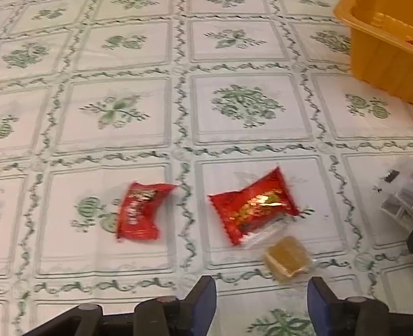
what depth is the spot at (281, 124) at
Options: 25cm | 106cm | 52cm
25cm
I'd like the distance from the camera to the small caramel seen at (285, 258).
Options: 70cm | 35cm | 18cm
18cm
How much distance separates the camera from the spot at (96, 41)?
Options: 11cm | 18cm | 31cm
31cm
What distance is the spot at (238, 246) from the camera at?
Options: 31cm | 19cm
19cm
How far from the camera would you say the spot at (328, 1) is?
Options: 77cm | 19cm | 38cm | 156cm
38cm
How far are the spot at (250, 258) and the spot at (328, 1) from each other?
Options: 34cm | 74cm | 357cm | 162cm
34cm
camera to the spot at (250, 258) distance pls
Options: 19cm | 10cm
19cm
The spot at (175, 307) is it farther from camera than the spot at (264, 49)?
Options: No | Yes
No
